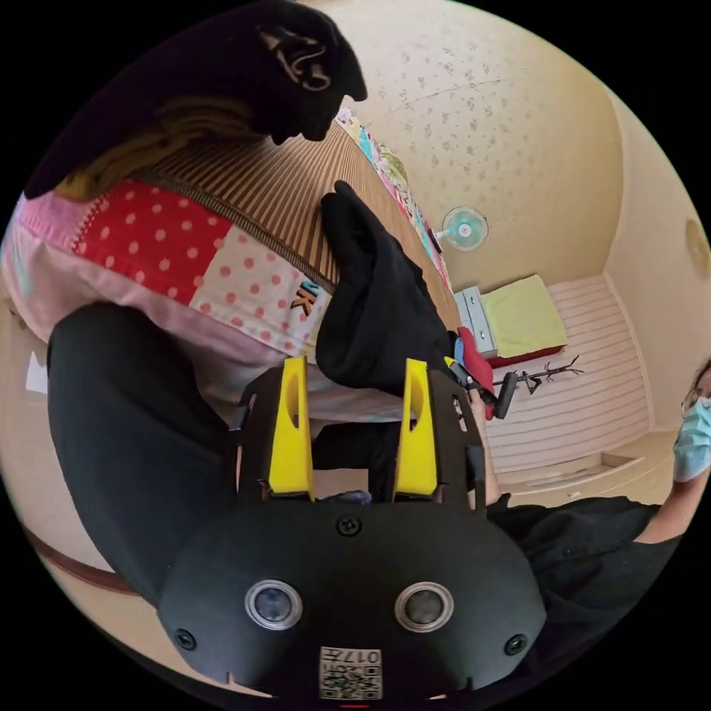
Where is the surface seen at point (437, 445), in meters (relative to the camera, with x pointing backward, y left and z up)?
(-0.073, -0.030, -0.031)

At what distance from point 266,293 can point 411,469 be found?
0.577 feet

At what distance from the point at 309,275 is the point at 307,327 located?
0.056 meters

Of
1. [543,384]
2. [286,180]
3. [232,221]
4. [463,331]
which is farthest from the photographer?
[543,384]

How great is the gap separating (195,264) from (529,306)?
309.5 cm

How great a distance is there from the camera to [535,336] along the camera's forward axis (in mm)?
1972

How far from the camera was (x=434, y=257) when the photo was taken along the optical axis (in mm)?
1326

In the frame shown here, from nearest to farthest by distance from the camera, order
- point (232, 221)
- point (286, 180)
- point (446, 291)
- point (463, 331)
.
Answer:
point (232, 221)
point (286, 180)
point (463, 331)
point (446, 291)

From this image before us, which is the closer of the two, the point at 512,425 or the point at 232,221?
the point at 232,221

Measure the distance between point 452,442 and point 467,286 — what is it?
9.945 ft

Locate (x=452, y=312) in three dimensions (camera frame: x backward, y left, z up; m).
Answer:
(-1.261, -0.617, 0.326)

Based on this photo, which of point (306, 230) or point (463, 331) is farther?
point (463, 331)

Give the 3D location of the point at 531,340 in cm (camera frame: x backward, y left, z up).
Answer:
(-200.0, -208.8, 27.4)

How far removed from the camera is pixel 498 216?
1.492 meters

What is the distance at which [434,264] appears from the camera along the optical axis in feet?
4.006

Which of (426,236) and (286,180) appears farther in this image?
(426,236)

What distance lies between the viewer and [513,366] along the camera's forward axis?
7.413ft

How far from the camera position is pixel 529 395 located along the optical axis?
83.49 inches

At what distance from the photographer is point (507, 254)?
6.241 feet

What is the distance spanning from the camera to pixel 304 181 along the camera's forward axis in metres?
0.227

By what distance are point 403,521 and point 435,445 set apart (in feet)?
0.111

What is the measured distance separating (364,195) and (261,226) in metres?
0.451

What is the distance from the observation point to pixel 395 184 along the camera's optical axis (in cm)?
102.3
